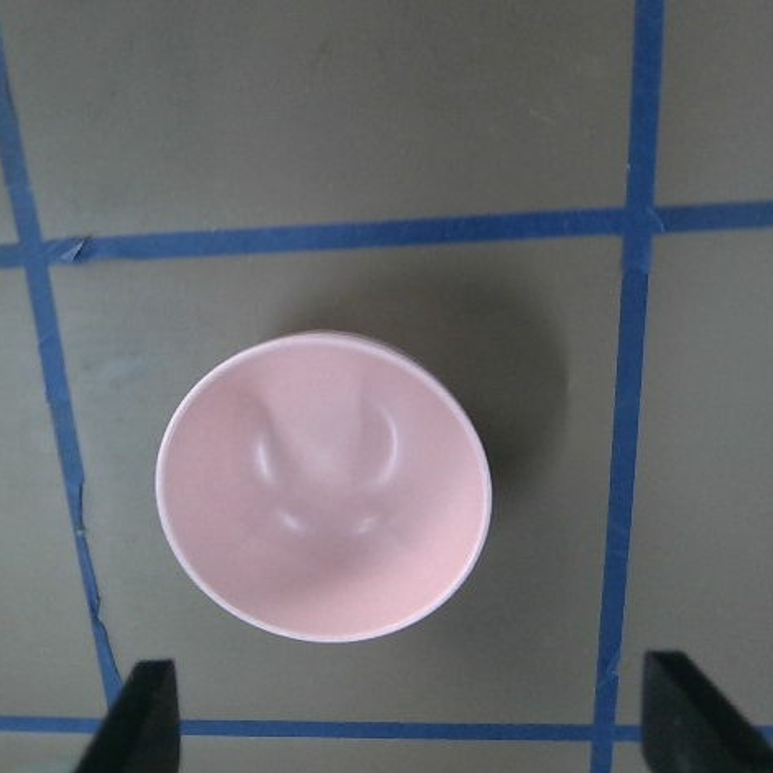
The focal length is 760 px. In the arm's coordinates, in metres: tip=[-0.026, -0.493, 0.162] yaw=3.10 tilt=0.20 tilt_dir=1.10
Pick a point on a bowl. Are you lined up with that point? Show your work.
Bowl: at (321, 484)
Going straight down, the gripper lands at: (412, 439)
Gap right in the picture ≈ -0.039 m
Gap up in the picture ≈ -0.026 m
Picture right, in the arm's axes = (cos(yaw), sin(yaw)) = (cos(3.10), sin(3.10)) = (-0.999, 0.042)
Picture up, in the arm's axes = (-sin(yaw), cos(yaw)) = (-0.042, -0.999)
Move = gap right * picture right + gap up * picture up = -0.039 * (-0.999, 0.042) + (-0.026) * (-0.042, -0.999) = (0.040, 0.024) m
Target = tip + move = (-0.026, -0.493) + (0.040, 0.024) = (0.014, -0.469) m
Length of the move = sqrt(0.040^2 + 0.024^2) = 0.047 m
Lined up (within 0.02 m)? 0.047 >= 0.02, so no
